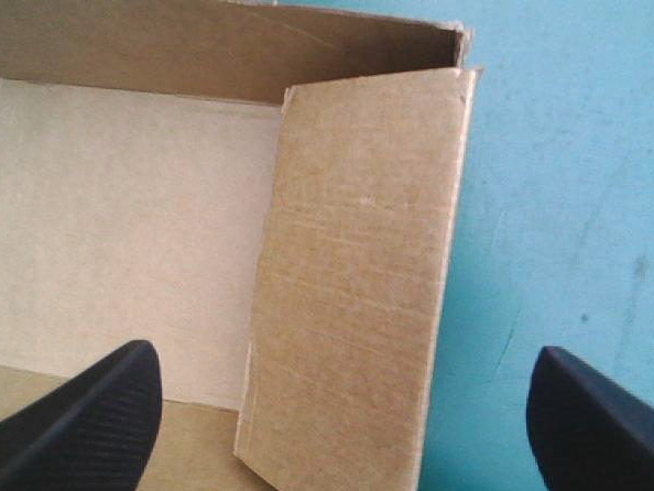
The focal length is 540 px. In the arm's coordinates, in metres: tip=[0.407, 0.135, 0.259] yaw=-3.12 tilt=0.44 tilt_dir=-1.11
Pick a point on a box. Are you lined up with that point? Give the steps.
Box: pixel (151, 118)
Where the gripper would land: (403, 311)
Error right in the picture ≈ -0.146 m
Error up in the picture ≈ 0.105 m
Picture right, in the arm's axes = (cos(yaw), sin(yaw)) = (cos(-3.12), sin(-3.12)) = (-1.000, -0.022)
Picture up, in the arm's axes = (-sin(yaw), cos(yaw)) = (0.022, -1.000)
Move = error right × picture right + error up × picture up = -0.146 × (-1.000, -0.022) + 0.105 × (0.022, -1.000) = (0.148, -0.102) m
Goal = tip + move = (0.407, 0.135) + (0.148, -0.102) = (0.555, 0.033) m
Length of the move = √(0.148² + (-0.102)²) = 0.180 m
Lined up (within 0.02 m)? 0.180 ≥ 0.02, so no
